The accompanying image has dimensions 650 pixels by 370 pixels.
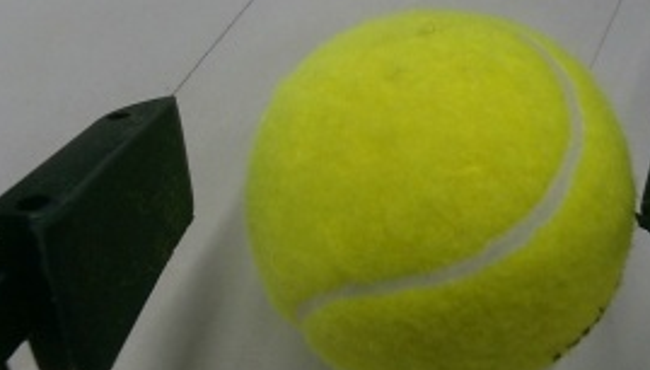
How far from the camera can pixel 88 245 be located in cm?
7.1

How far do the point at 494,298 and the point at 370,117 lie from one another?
0.028 m

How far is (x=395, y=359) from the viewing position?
7.4 centimetres

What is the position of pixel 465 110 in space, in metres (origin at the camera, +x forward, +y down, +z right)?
(0.066, -0.010, 0.018)

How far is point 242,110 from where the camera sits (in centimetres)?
13.5

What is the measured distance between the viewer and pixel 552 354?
73 mm

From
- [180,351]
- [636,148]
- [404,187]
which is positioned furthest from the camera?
[636,148]

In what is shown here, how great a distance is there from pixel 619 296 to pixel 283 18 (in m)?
0.114

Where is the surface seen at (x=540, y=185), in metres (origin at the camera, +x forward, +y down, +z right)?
(0.065, 0.000, 0.028)

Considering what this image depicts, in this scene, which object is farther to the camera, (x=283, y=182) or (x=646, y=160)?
(x=646, y=160)

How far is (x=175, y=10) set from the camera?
0.470ft

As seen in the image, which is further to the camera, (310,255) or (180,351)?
(180,351)

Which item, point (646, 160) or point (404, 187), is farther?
point (646, 160)

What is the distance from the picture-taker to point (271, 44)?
0.465 ft

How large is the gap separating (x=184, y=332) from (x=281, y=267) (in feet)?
0.164

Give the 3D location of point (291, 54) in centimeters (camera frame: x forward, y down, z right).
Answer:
(14.1, -3.5, -0.9)

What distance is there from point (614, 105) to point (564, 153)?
9.3 centimetres

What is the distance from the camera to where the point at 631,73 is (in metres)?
0.146

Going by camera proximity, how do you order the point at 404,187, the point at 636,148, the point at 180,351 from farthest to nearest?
the point at 636,148 > the point at 180,351 > the point at 404,187

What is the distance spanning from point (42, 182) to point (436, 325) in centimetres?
5.4

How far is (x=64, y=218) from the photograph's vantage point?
0.216 ft

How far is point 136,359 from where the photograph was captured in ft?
0.376

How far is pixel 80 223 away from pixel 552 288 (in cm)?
6.1
